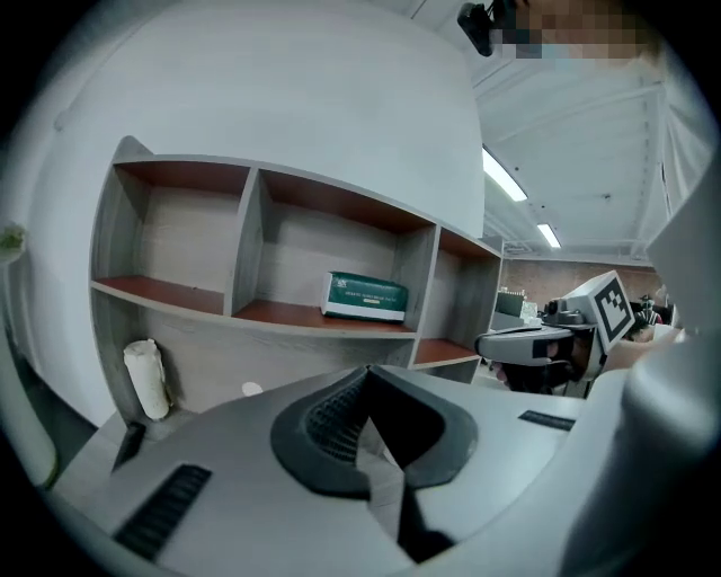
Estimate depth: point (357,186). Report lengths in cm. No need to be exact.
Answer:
Estimated at 23 cm.
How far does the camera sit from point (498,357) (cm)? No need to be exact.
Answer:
The camera is 15 cm from point (498,357).
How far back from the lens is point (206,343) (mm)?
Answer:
It's 286 mm away.
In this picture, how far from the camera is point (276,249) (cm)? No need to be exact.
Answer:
Point (276,249) sits about 32 cm away.
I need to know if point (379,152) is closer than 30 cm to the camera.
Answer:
No.
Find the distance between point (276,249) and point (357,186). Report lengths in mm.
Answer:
Roughly 202 mm.
